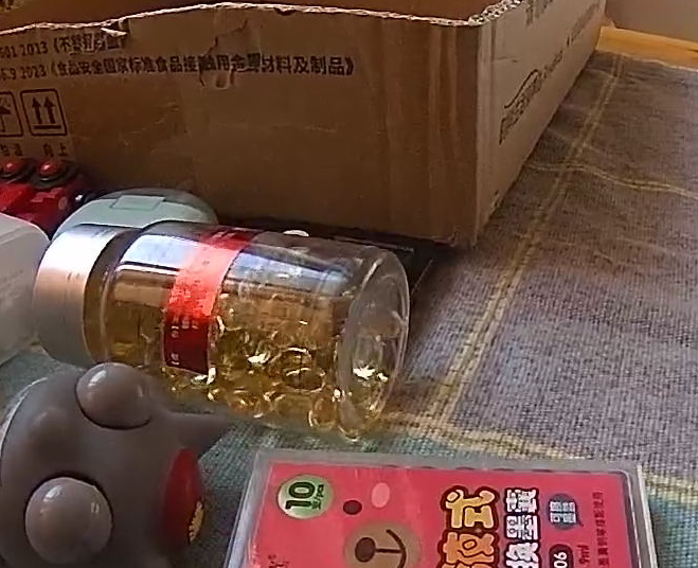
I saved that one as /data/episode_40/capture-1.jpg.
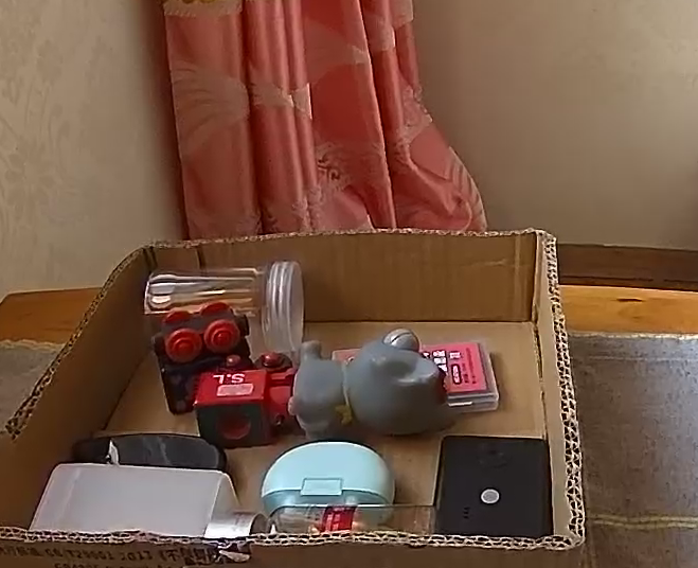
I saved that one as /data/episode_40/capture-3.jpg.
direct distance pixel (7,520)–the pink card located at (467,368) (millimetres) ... 249
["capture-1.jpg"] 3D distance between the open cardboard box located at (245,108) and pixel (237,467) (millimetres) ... 117
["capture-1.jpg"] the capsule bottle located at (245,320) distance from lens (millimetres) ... 174
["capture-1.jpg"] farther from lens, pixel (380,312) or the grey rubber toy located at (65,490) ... pixel (380,312)
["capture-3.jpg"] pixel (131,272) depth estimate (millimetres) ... 475
